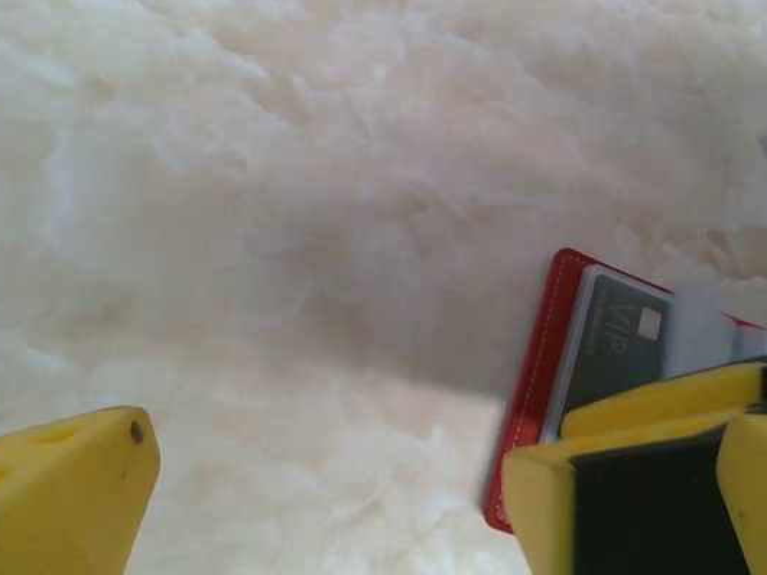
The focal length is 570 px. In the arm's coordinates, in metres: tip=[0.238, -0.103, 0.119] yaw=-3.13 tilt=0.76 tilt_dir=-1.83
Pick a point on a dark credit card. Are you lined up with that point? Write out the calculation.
Dark credit card: at (624, 338)
Spot straight below the gripper: (359, 413)
Offset right in the picture ≈ 0.096 m
Offset up in the picture ≈ 0.027 m
Picture right, in the arm's axes = (cos(yaw), sin(yaw)) = (cos(-3.13), sin(-3.13)) = (-1.000, -0.012)
Picture up, in the arm's axes = (-sin(yaw), cos(yaw)) = (0.012, -1.000)
Move = offset right × picture right + offset up × picture up = 0.096 × (-1.000, -0.012) + 0.027 × (0.012, -1.000) = (-0.096, -0.028) m
Goal = tip + move = (0.238, -0.103) + (-0.096, -0.028) = (0.142, -0.131) m
Distance to move = √((-0.096)² + (-0.028)²) = 0.100 m
Lined up (within 0.02 m)? 0.100 ≥ 0.02, so no
